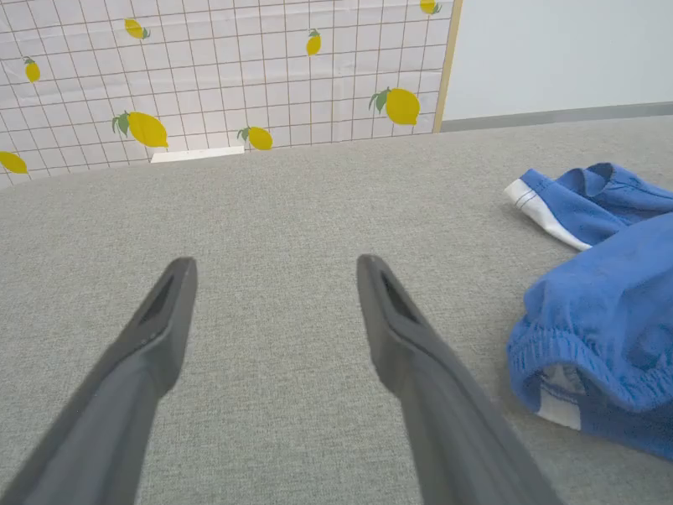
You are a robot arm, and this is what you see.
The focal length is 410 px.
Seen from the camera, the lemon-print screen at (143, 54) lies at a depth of 76cm.
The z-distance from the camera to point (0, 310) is 25cm.
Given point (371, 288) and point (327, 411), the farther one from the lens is point (327, 411).
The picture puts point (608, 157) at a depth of 43cm.
